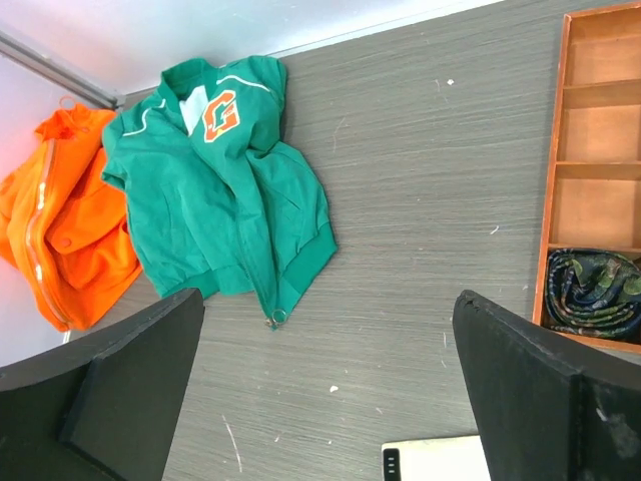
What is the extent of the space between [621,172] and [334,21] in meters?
0.46

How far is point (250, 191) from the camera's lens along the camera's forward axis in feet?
1.95

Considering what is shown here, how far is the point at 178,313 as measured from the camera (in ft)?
0.42

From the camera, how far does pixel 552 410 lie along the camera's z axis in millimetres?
81

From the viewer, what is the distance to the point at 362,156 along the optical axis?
23.69 inches

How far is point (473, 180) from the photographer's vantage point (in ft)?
1.68

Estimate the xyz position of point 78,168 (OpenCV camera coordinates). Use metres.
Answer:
(-0.434, -0.129, 0.788)

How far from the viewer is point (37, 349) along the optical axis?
0.88 meters

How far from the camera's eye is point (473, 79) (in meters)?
0.55

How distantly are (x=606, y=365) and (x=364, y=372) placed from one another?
46.5 centimetres

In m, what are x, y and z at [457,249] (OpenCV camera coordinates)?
(0.160, 0.010, 0.502)

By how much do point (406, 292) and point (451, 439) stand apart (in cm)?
16.8

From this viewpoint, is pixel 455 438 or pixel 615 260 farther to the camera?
pixel 455 438

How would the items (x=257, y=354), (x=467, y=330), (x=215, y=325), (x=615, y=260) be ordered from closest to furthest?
1. (x=467, y=330)
2. (x=615, y=260)
3. (x=257, y=354)
4. (x=215, y=325)

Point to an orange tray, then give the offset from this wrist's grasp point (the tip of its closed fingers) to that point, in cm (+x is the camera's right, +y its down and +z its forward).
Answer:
(555, 149), offset (23.7, -11.2, 28.2)

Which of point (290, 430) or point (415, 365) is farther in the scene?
point (290, 430)

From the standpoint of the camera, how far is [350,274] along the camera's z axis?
1.857 feet

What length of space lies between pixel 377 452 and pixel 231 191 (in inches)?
15.96
